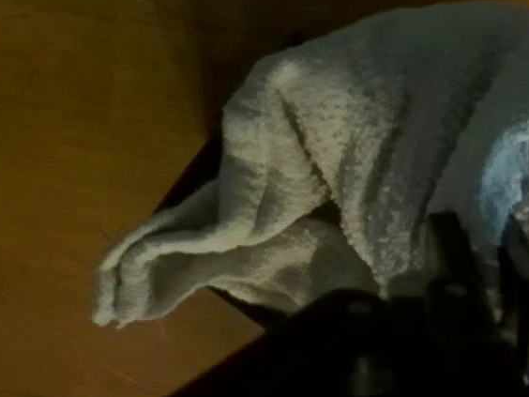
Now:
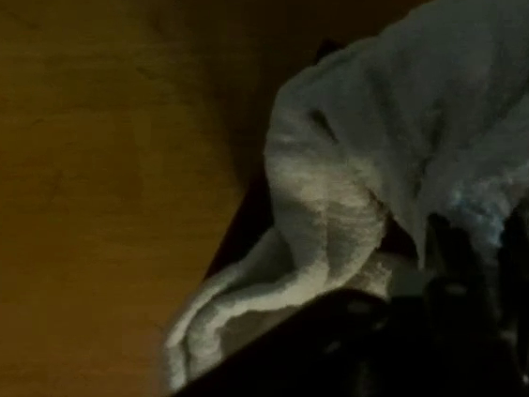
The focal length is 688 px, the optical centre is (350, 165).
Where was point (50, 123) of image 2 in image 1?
[34, 19]
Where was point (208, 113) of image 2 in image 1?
[188, 41]
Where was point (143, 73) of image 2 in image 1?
out of view
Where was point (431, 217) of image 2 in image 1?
moved
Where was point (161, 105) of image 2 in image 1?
[145, 25]
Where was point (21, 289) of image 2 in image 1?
out of view
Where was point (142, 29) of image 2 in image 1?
out of view
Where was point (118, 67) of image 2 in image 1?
out of view
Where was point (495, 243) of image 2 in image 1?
on the gripper
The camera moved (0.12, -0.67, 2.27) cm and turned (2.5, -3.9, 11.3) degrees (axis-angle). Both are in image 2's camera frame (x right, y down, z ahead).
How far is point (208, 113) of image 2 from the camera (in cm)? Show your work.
Same point in image 1: (188, 41)
Lens distortion: small
With the camera's turn undone = (188, 41) rotated by (-2.5, 3.9, -11.3) degrees = (220, 102)
Disparity in x = 220 - 208 = 12 px
Pixels from centre = 220 - 350 = -130 px
Depth = (focal length * move right - pixels from centre * move ahead) / disparity = (688 * 0.12 - (-130) * 2.27) / 12 = (82.56 - (-295.1)) / 12 = 377.66 / 12 = 31.5 cm
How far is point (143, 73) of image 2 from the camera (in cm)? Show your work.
Same point in image 1: out of view, so can't triangulate
Depth by eye ≈ 30.7 cm
